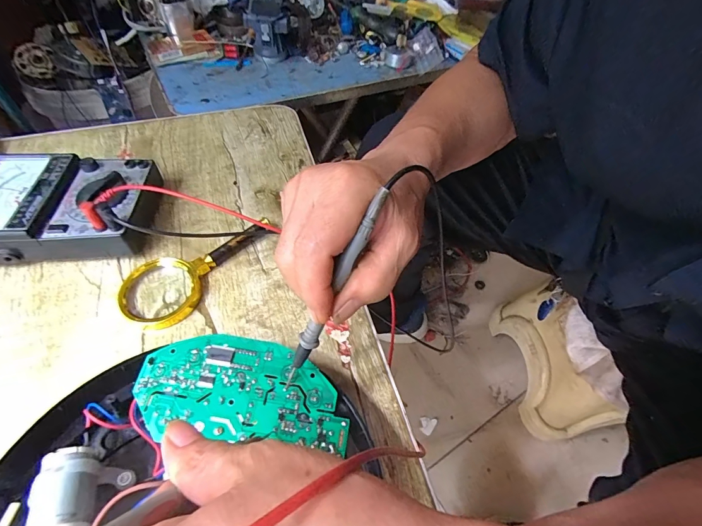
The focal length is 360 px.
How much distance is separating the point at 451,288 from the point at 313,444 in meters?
0.737

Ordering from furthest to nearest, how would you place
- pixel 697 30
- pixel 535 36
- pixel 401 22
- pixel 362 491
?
pixel 401 22, pixel 535 36, pixel 697 30, pixel 362 491

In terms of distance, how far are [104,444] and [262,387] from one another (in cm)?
10.9

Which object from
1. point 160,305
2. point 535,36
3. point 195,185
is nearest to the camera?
point 535,36

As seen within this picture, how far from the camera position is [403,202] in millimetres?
223

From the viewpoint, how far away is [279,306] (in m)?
0.330

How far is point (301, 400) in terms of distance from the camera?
0.810ft

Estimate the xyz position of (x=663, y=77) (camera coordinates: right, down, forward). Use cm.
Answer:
(18.5, -11.0, 21.6)

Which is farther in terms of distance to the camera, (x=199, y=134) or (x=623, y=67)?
(x=199, y=134)

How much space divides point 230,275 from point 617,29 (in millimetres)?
349

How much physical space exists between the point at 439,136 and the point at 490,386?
2.116ft

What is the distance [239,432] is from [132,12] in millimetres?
739

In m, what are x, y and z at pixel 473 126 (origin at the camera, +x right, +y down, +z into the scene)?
(0.113, -0.125, 0.334)

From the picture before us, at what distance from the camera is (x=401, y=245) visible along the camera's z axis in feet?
0.718

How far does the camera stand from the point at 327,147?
0.878 meters

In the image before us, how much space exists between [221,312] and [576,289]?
1.428ft

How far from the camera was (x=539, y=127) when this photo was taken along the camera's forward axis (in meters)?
0.351

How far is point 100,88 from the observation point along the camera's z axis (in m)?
0.728

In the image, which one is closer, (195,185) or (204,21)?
(195,185)

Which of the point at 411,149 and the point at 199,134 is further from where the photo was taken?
the point at 199,134

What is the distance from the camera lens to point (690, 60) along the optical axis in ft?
0.655

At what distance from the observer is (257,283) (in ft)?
1.130

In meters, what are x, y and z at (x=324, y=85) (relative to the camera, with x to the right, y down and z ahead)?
(-0.044, -0.291, 0.597)
